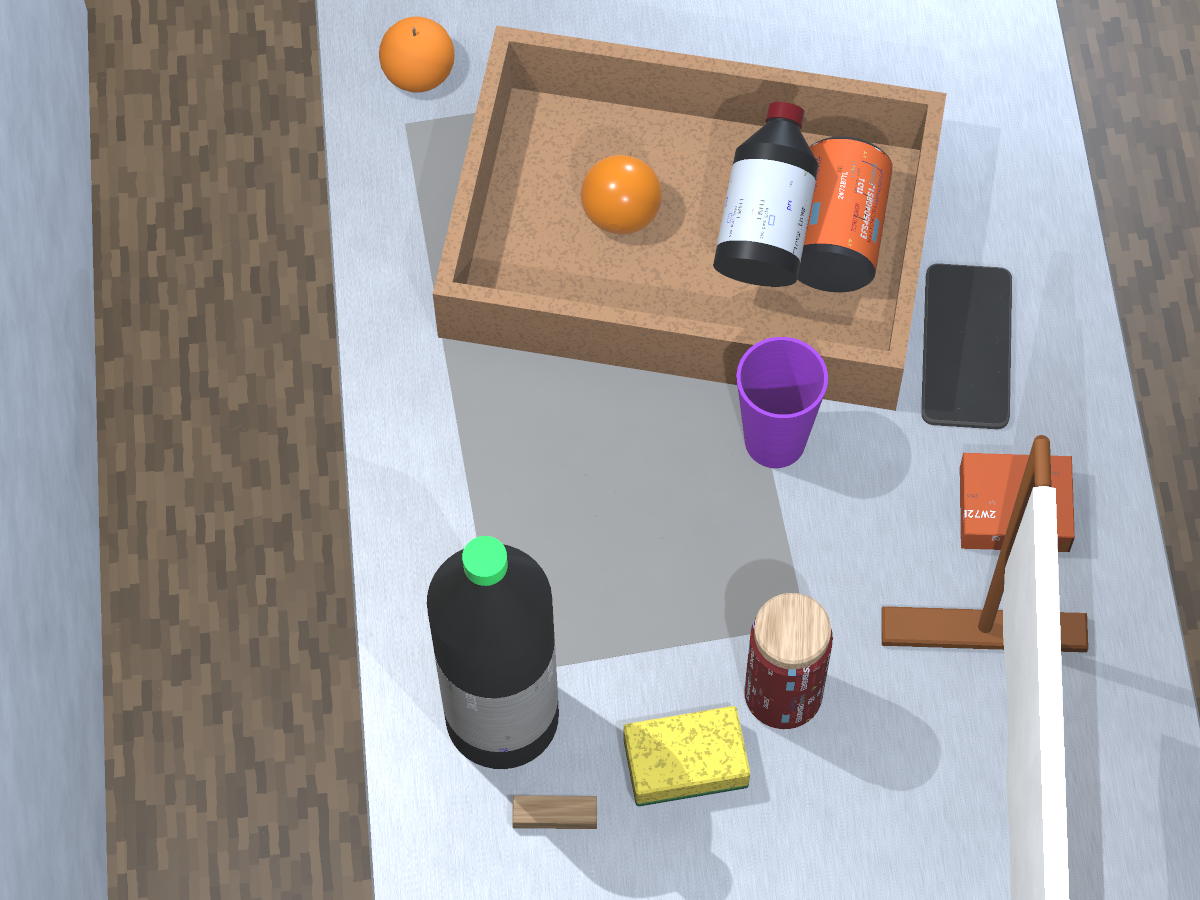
The point at (1094,720) appears at a camera distance of 2.20 m.
In this image, the depth of the bottle seen at (768,202) is roughly 2.27 m.
The segment joining the point at (539,36) and the bottle seen at (768,202) has a length of 0.27 m.
In the real scene, the sponge seen at (686,756) and the phone seen at (967,346) are separated by 0.43 m, point to point.
Measured from the camera, the sponge seen at (686,756) is 2.16 m away.
Between the point at (638,819) and the point at (1042,841), the one more in the foreground is the point at (1042,841).
Seen from the camera, the phone seen at (967,346) lies at a depth of 2.33 m.
The point at (539,36) is at a depth of 2.39 m.
